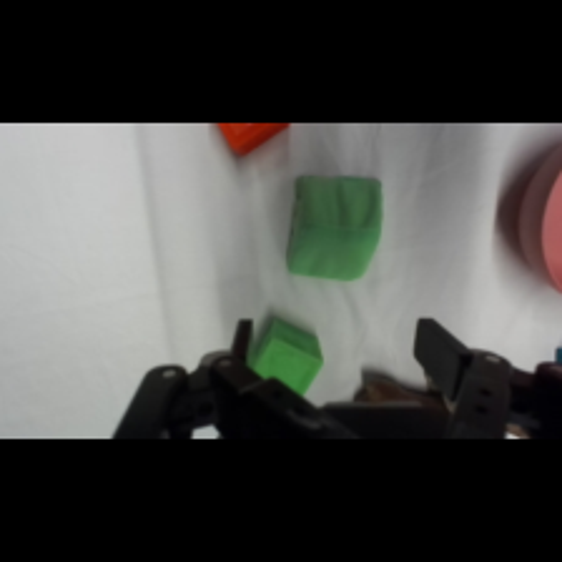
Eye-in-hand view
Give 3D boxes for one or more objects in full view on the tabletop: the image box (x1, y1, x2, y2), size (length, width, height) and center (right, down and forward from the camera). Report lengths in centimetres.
- bright green block: [289, 176, 384, 281], [9.6, 8.0, 4.2], [5.0, -4.9, 28.7] cm

